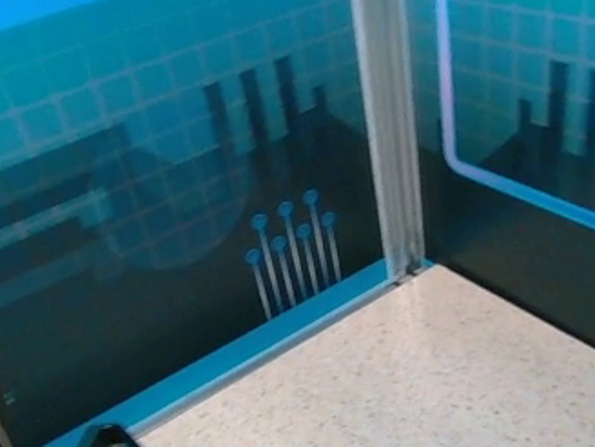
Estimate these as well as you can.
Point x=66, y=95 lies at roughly 67.6 cm from the camera.
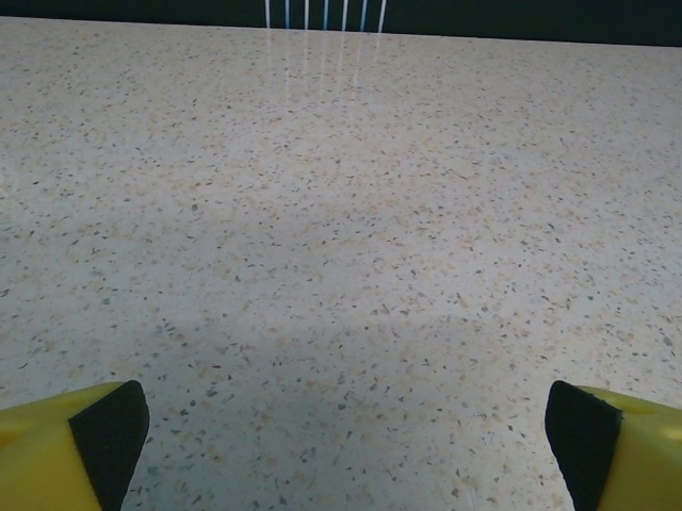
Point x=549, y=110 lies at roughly 34.3 cm from the camera.
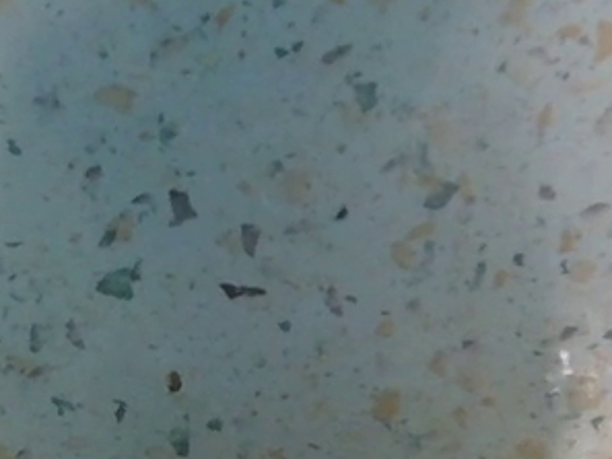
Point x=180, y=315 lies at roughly 7.9 cm from the camera.
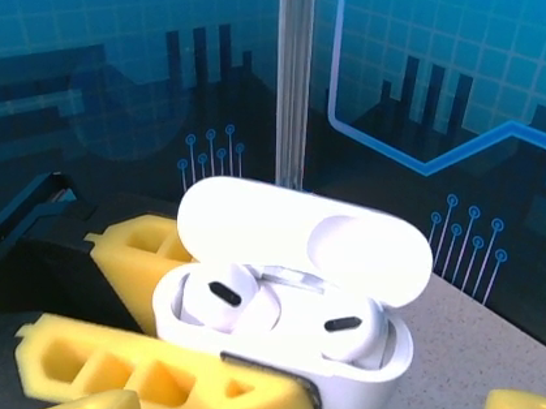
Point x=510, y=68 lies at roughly 58.5 cm from the camera.
